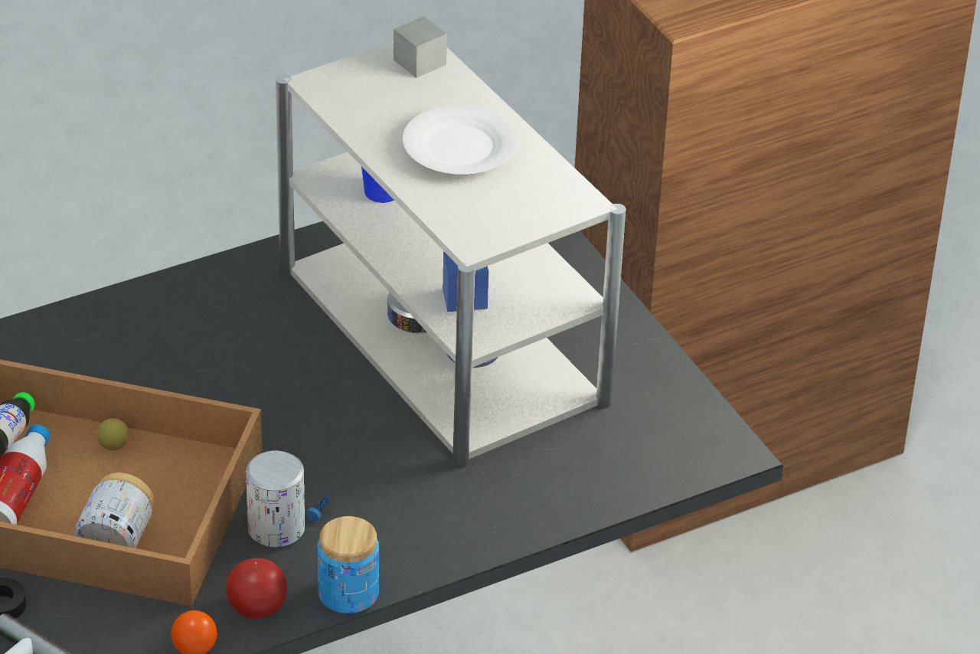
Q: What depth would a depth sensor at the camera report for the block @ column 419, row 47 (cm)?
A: 405 centimeters
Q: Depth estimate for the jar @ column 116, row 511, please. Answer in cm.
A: 380 centimeters
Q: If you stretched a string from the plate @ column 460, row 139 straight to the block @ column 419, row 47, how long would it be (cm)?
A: 16 centimeters
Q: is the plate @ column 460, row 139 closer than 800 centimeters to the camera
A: yes
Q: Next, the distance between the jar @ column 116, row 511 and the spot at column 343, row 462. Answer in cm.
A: 35 centimeters
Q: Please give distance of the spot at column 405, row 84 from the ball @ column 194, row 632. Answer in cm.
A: 84 centimeters
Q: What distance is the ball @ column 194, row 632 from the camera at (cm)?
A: 368 centimeters
